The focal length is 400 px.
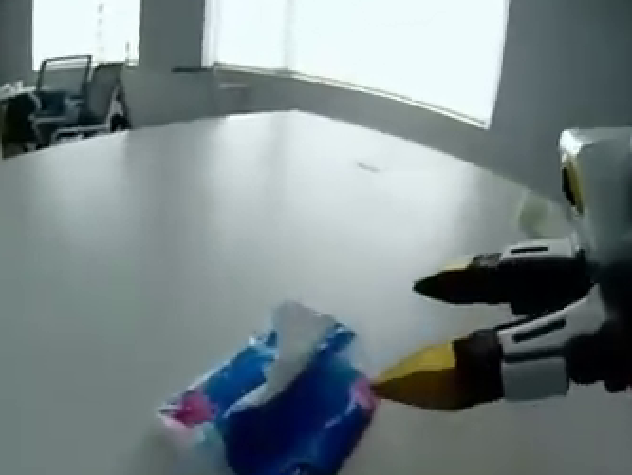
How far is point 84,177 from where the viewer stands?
2.034 feet

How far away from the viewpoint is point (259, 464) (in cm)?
19.5

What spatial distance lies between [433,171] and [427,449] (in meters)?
0.913

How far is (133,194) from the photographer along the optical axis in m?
0.567

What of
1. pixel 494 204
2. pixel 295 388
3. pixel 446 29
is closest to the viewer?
pixel 295 388

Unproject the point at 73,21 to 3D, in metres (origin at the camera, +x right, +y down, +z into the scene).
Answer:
(-2.098, -2.164, 2.901)

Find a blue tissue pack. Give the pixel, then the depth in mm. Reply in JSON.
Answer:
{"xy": [270, 405], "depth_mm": 212}

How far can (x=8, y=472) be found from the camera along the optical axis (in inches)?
6.19

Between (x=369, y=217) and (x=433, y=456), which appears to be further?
(x=369, y=217)

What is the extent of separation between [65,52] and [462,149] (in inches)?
138.33

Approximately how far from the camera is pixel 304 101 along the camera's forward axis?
2275 millimetres

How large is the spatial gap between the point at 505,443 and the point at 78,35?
4051mm

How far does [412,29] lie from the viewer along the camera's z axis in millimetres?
1899

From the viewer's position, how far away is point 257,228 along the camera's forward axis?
0.516m

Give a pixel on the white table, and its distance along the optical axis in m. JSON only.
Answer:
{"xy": [126, 227], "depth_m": 0.468}

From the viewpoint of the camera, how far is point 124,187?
59.6 cm

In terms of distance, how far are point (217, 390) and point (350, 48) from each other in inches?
87.69

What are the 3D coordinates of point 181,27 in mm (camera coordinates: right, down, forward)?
(-855, -1521, 2464)

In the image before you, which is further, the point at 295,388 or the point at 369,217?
the point at 369,217
